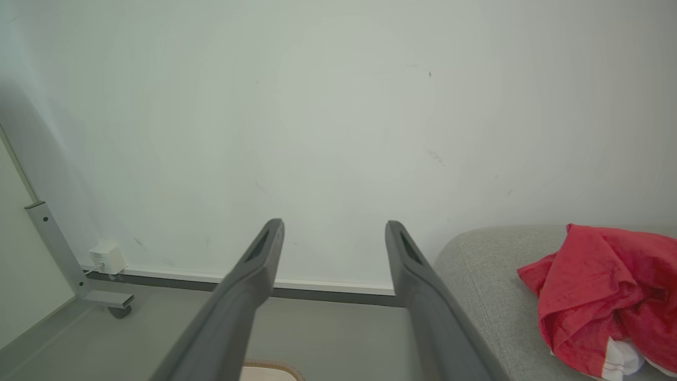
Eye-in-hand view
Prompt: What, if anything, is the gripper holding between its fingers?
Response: Nothing; the gripper is empty.

Prompt: Say how far the point at <145, 78> is from the seat seen at <475, 264>.
Response: Approximately 81 cm.

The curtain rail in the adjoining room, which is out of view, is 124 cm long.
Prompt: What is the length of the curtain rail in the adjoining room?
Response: The curtain rail in the adjoining room is 124 cm long.

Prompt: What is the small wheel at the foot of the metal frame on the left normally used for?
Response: It is normally used to let the frame be rolled across the floor.

Prompt: Looking at this photo, what's the depth of the spot seen at <597, 286>?
Response: Approximately 21 cm.

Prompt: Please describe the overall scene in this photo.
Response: The photo shows an indoor space with a plain, pale wall and a grey floor, viewed between two open dark gripper fingers. A grey upholstered piece with crumpled red fabric on it is on the right. On the left, a pale panel with a metal frame and a small wheel stands near a white box by the wall.

